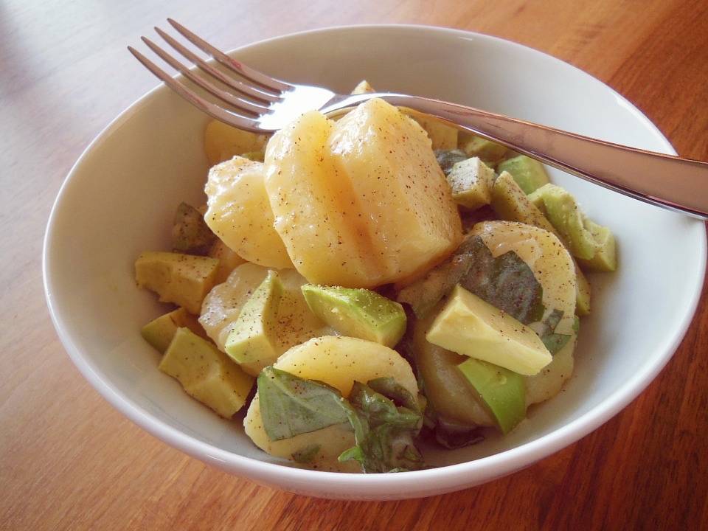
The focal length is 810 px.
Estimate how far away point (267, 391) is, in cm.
17.5
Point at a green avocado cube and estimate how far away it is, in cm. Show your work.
Position in the image: (358, 313)
Opposite edges: (302, 293), (405, 329)
Apparent span = sqrt((405 - 302)**2 + (329 - 293)**2) = 109 px
Real span ~ 2.5 cm
Depth = focal length * real span / apparent span = 810 * 2.5 / 109 = 18.6 cm
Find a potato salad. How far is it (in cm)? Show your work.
Position in the image: (371, 287)
Opposite edges: (139, 284), (614, 269)
Apparent span = sqrt((614 - 139)**2 + (284 - 269)**2) = 475 px
Real span ~ 11.4 cm
Depth = focal length * real span / apparent span = 810 * 11.4 / 475 = 19.4 cm
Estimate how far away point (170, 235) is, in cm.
24.0
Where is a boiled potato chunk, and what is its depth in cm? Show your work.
Position in the image: (361, 198)
Opposite edges: (273, 136), (445, 257)
Apparent span = sqrt((445 - 273)**2 + (257 - 136)**2) = 210 px
Real span ~ 5.0 cm
Depth = focal length * real span / apparent span = 810 * 5.0 / 210 = 19.3 cm
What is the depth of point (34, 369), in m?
0.220
